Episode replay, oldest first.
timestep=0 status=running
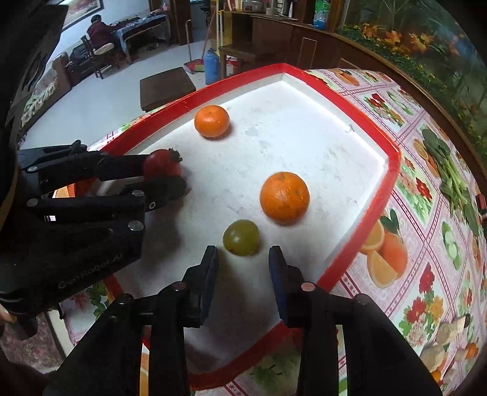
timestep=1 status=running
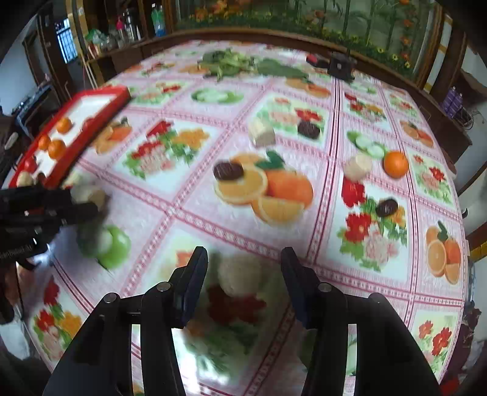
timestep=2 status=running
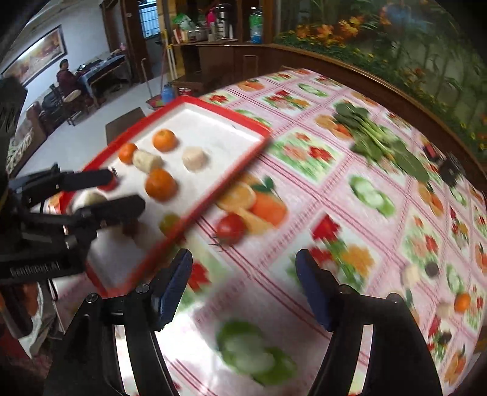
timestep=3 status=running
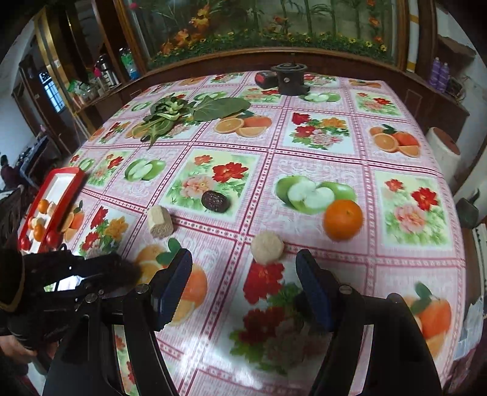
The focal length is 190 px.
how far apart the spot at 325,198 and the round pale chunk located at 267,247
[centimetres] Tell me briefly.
Estimated: 8.8 cm.
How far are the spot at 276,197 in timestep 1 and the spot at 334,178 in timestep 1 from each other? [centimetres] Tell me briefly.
Somewhere around 6.9 cm.
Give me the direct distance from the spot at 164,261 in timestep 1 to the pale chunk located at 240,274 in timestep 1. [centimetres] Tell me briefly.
Around 6.1 cm, point to point.
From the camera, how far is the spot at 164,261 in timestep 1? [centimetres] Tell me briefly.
About 13.4 cm from the camera.
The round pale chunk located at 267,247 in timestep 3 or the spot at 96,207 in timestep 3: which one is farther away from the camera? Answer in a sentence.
I'd go with the spot at 96,207 in timestep 3.
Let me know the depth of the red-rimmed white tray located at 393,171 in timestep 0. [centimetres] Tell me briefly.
Around 15.1 cm.
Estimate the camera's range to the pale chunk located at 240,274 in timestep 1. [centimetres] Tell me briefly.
About 12.5 cm from the camera.
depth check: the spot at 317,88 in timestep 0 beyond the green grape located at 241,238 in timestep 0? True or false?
true
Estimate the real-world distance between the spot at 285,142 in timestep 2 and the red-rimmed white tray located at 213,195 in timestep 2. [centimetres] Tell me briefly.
Roughly 15.4 cm in a straight line.
